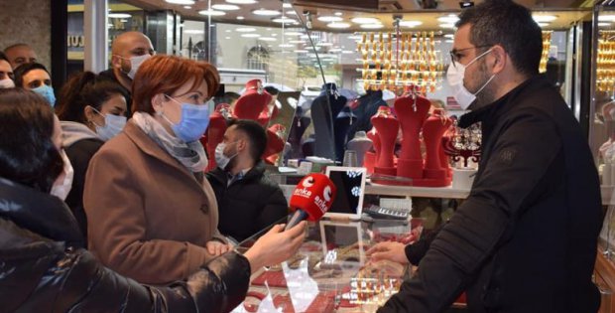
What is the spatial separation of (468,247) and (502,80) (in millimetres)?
609

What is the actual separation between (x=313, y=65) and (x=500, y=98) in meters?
3.21

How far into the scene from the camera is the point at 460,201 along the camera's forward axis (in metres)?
4.84

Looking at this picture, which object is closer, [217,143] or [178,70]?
[178,70]

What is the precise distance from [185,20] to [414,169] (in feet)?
6.27

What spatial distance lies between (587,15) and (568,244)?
18.5ft

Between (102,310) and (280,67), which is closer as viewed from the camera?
(102,310)

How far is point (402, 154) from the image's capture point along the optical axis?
16.0 feet

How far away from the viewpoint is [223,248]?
240 cm

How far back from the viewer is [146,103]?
2.44 meters

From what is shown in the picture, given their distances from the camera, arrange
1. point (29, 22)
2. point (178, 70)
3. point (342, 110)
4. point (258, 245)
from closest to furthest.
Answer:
point (258, 245) < point (178, 70) < point (342, 110) < point (29, 22)

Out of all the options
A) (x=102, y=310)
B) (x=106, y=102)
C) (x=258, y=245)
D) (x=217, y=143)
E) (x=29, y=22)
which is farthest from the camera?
(x=29, y=22)

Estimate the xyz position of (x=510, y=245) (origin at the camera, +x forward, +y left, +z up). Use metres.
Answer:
(1.88, -0.53, -0.23)

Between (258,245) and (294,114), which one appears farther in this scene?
(294,114)

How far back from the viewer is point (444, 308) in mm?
1771

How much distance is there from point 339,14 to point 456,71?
14.1 ft

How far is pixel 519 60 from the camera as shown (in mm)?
2109

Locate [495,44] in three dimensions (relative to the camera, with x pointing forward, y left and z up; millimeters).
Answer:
(2133, -560, 334)

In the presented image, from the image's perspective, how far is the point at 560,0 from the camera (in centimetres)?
852

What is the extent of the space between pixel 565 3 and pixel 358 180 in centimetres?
569

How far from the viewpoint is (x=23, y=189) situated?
132 cm

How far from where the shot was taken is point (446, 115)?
495cm

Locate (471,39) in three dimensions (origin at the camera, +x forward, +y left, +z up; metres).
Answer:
(2.19, -0.50, 0.36)
